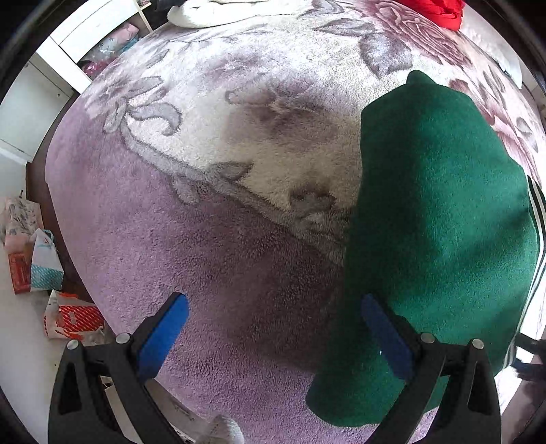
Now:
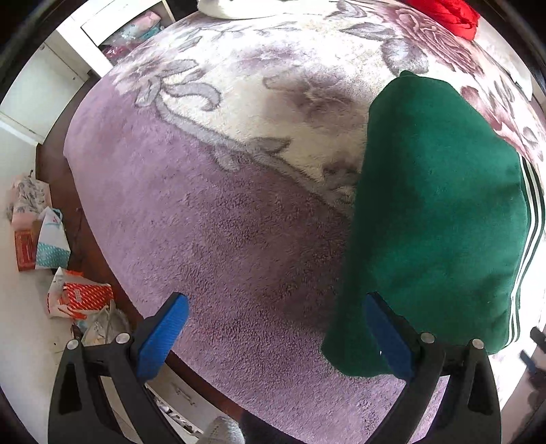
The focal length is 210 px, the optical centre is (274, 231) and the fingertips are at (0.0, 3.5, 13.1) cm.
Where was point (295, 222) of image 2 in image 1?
[259, 259]
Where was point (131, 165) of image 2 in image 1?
[99, 197]
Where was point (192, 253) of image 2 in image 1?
[160, 293]
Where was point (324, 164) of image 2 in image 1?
[291, 189]
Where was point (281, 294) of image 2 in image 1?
[249, 334]
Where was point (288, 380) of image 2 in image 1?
[266, 413]
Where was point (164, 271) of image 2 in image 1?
[136, 309]
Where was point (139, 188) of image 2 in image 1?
[107, 223]
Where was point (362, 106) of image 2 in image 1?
[336, 113]
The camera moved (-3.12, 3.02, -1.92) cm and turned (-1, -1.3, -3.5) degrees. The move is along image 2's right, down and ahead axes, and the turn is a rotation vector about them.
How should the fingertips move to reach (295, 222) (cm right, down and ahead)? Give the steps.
Match in image 1: (259, 259)
Lens distortion: small
Without the rotation = (259, 259) rotated by (1, 1.3, 3.5) degrees = (262, 254)
Parallax in x = 262 - 295 = -33 px
Pixels from centre = 262 - 274 = -12 px
Depth = (focal length · move right - pixels from centre · move ahead) / parallax = (210 · (-3.12) - (-12) · (-1.92)) / (-33) = (-655.2 - 23.04) / (-33) = -678.24 / (-33) = 20.6 cm
Right of the camera = (x - centre x) · depth / focal length = (295 - 274) · 20.6 / 210 = 2.1 cm
Down from the camera = (y - centre y) · depth / focal length = (222 - 231) · 20.6 / 210 = -0.9 cm
From the fingertips = (right, down, depth) - fingertips = (2.1, -0.9, 20.6) - (0.0, 3.5, 13.1) = (2.1, -4.4, 7.5) cm
Between the fingers? no
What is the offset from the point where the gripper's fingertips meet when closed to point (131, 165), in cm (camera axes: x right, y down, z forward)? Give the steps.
Match in image 1: (99, 197)
Lens distortion: too large to triangulate
Estimated depth ≈ 24.0 cm
Right of the camera ≈ -20.7 cm
Down from the camera ≈ -9.6 cm
From the fingertips = (right, down, depth) - fingertips = (-20.7, -9.6, 24.0) - (0.0, 3.5, 13.1) = (-20.7, -13.1, 10.9) cm
Between the fingers? no
